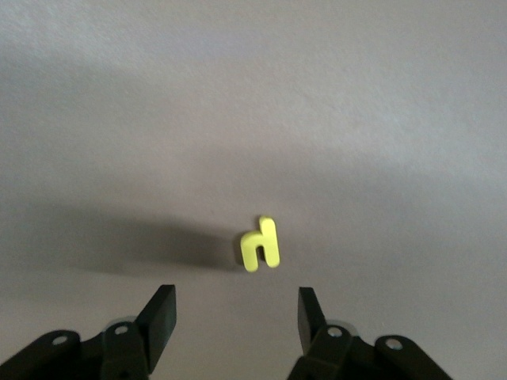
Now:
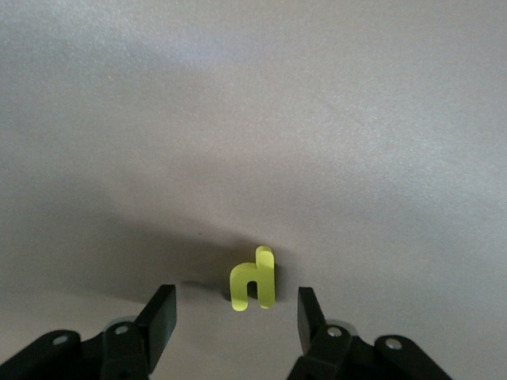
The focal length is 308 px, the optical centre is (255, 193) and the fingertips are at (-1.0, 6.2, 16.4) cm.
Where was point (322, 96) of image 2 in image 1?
[299, 88]
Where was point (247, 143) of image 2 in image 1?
[243, 133]
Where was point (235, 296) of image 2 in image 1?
[246, 259]
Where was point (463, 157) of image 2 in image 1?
[417, 126]
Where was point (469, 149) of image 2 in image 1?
[421, 118]
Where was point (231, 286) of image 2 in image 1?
[242, 251]
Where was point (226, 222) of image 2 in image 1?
[233, 199]
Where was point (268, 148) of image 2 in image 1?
[260, 135]
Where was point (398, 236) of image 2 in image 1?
[373, 196]
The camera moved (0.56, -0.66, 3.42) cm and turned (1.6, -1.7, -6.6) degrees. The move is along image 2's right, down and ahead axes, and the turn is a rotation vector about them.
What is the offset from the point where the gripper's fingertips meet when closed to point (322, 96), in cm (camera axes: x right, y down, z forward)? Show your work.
Match in image 1: (299, 88)
Lens distortion: small
Corrected for the turn = (299, 88) rotated by (-1.6, 1.7, 6.6) degrees = (319, 103)
Parallax in y = 103 - 96 = 7 px, too small to triangulate
Estimated depth ≈ 14.4 cm
Right of the camera = (x - centre x) * depth / focal length = (322 - 255) * 14.4 / 308 = 3.1 cm
Down from the camera = (y - centre y) * depth / focal length = (96 - 193) * 14.4 / 308 = -4.5 cm
From the fingertips = (right, down, depth) - fingertips = (3.1, -4.5, 14.4) - (-1.0, 6.2, 16.4) = (4.1, -10.7, -2.0) cm
Between the fingers? no
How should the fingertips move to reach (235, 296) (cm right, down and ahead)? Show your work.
Match in image 1: (246, 259)
Lens distortion: small
Corrected for the turn = (246, 259) rotated by (-1.6, 1.7, 6.6) degrees = (247, 267)
Parallax in y = 267 - 296 = -29 px
Pixels from centre = 267 - 193 = 74 px
Depth = (focal length * move down - pixels from centre * move ahead) / parallax = (308 * (-0.66) - 74 * 3.42) / (-29) = (-203.28 - 253.08) / (-29) = -456.36 / (-29) = 15.7 cm
Right of the camera = (x - centre x) * depth / focal length = (235 - 255) * 15.7 / 308 = -1.0 cm
Down from the camera = (y - centre y) * depth / focal length = (296 - 193) * 15.7 / 308 = 5.3 cm
From the fingertips = (right, down, depth) - fingertips = (-1.0, 5.3, 15.7) - (-1.0, 6.2, 16.4) = (0.0, -0.9, -0.7) cm
Between the fingers? yes
